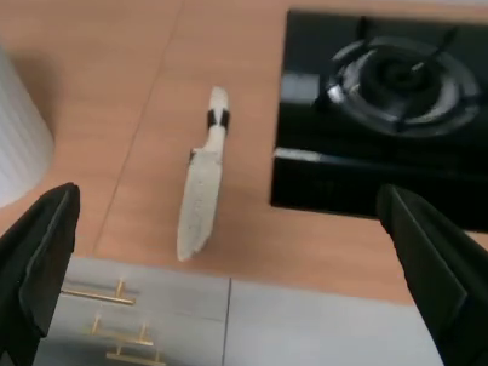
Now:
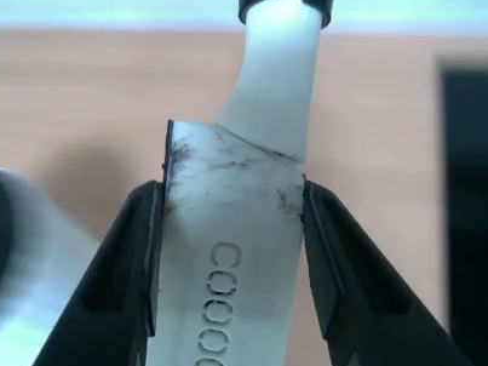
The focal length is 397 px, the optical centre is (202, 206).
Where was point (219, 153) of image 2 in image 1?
out of view
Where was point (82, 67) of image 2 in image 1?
out of view
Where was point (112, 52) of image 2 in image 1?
out of view
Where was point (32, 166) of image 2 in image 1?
out of view
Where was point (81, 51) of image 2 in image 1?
out of view
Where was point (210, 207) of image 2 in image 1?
out of view
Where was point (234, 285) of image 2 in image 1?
out of view
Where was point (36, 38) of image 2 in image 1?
out of view
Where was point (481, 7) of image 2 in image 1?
out of view
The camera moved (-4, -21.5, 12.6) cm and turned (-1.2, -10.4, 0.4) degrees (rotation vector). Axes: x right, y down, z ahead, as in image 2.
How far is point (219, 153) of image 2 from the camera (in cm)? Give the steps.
Same point in image 1: out of view, so can't triangulate
Estimated depth ≈ 13.9 cm
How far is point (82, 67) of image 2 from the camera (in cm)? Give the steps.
Same point in image 1: out of view, so can't triangulate
Estimated depth ≈ 71.1 cm
